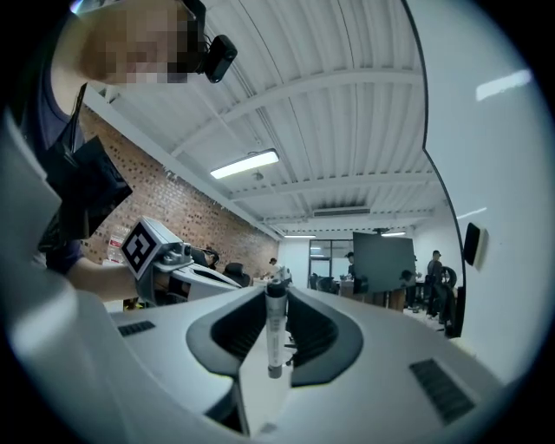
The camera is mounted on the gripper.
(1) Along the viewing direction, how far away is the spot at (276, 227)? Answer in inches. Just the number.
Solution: 183.3
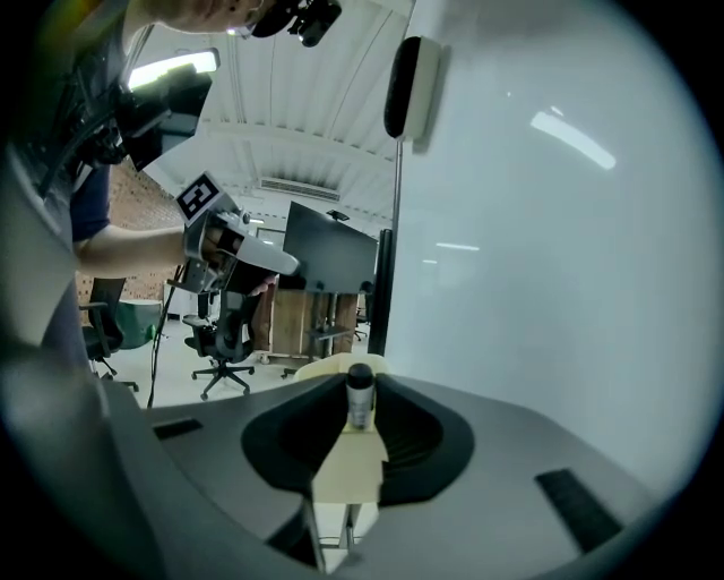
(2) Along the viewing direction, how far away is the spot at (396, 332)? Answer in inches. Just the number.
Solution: 6.8
